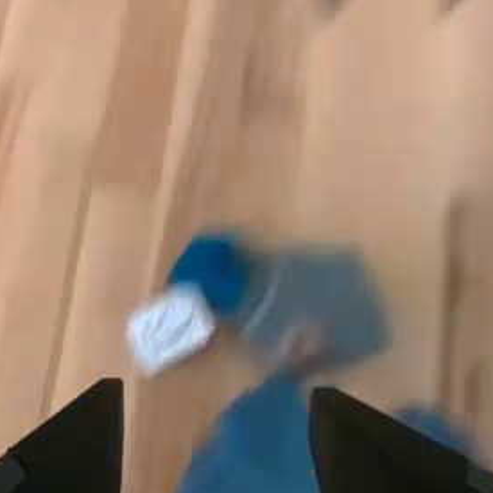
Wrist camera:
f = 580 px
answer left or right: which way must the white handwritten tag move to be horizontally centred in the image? right
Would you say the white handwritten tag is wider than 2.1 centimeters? yes
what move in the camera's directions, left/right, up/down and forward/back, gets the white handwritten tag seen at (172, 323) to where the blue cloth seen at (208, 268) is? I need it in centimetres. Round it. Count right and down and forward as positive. (+2, -3, +0)
